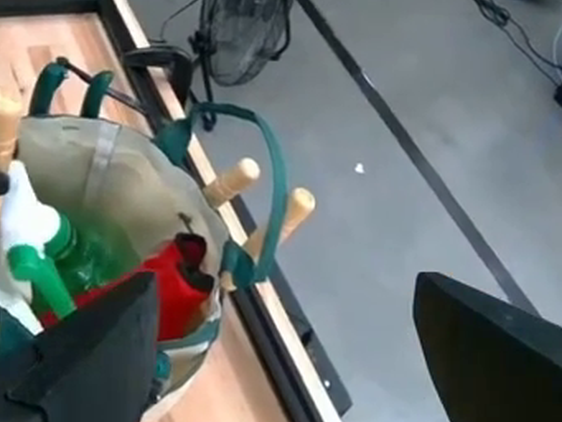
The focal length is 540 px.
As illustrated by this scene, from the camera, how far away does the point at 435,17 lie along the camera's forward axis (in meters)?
2.71

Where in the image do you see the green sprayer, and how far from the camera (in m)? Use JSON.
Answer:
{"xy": [42, 256], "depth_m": 0.277}

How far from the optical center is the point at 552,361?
0.231 ft

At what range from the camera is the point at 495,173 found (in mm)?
2156

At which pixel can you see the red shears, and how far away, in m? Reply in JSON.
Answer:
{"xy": [180, 297], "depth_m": 0.320}

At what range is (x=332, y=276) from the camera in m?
1.61

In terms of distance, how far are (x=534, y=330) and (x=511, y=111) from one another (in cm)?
261.3

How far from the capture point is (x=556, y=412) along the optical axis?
0.07 meters

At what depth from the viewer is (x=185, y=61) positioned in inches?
23.42

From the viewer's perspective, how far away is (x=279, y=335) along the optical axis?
0.46m

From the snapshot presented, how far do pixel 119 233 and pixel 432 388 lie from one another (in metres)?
1.32

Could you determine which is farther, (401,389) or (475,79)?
(475,79)

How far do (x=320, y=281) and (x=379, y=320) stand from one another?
204 mm

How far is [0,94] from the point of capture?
20.2 centimetres

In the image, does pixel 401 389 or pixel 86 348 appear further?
pixel 401 389

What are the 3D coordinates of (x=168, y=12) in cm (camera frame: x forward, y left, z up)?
(201.8, 43.6, 76.9)

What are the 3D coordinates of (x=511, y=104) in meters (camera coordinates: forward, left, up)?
(2.479, -1.041, 0.485)

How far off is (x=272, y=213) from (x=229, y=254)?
0.128ft

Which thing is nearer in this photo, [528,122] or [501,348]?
[501,348]
